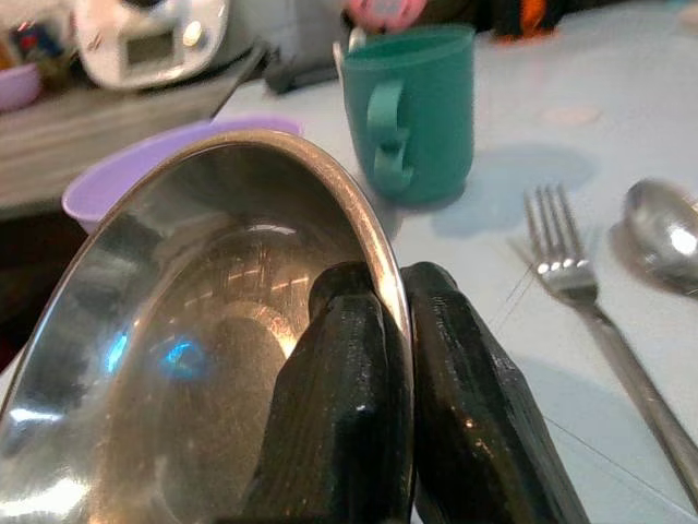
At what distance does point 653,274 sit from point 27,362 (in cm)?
24.9

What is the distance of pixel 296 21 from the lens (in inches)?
37.61

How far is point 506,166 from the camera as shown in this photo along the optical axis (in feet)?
0.979

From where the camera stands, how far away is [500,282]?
206 mm

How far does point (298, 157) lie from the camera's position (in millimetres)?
104

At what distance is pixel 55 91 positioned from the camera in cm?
94.0

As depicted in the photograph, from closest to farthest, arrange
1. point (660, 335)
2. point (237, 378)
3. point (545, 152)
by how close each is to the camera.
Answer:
point (237, 378) → point (660, 335) → point (545, 152)

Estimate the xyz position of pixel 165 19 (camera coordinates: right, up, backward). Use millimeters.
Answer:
(-308, 395, -739)

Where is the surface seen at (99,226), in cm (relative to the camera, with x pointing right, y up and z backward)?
(-8.9, 1.0, -15.8)

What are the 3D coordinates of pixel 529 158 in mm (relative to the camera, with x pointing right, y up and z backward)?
(123, 66, -301)

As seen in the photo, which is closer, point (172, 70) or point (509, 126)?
point (509, 126)

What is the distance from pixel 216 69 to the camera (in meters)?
0.764

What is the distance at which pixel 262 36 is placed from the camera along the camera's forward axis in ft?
3.023

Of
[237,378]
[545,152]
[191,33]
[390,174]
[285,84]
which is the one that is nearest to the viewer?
[237,378]

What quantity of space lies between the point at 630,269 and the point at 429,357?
0.173 m

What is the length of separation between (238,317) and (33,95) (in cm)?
101.0

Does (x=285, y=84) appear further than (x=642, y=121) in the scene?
Yes

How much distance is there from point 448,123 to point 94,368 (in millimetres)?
196

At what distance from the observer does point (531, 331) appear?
0.181 metres

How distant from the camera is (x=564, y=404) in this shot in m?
0.153

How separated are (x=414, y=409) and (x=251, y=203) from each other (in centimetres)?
10.0

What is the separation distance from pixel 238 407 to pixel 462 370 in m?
0.095

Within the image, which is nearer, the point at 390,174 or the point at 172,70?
the point at 390,174
